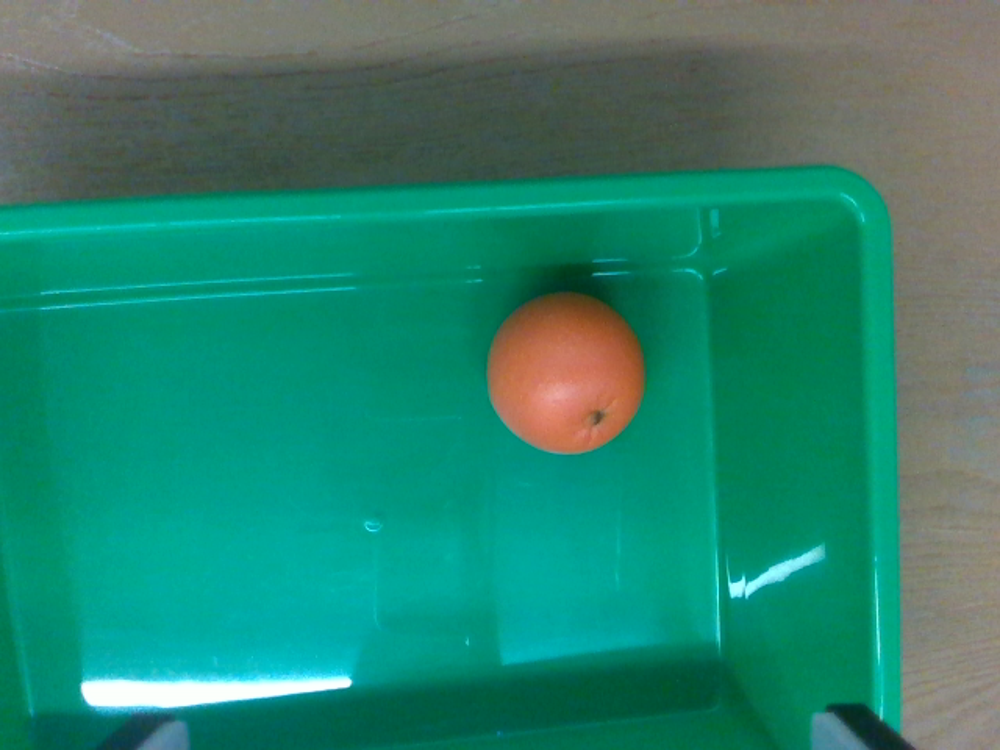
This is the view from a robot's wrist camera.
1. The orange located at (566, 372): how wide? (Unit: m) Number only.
0.068
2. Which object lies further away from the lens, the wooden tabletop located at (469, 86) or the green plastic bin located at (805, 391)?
wooden tabletop
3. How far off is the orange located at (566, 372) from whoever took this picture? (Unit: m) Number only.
0.400
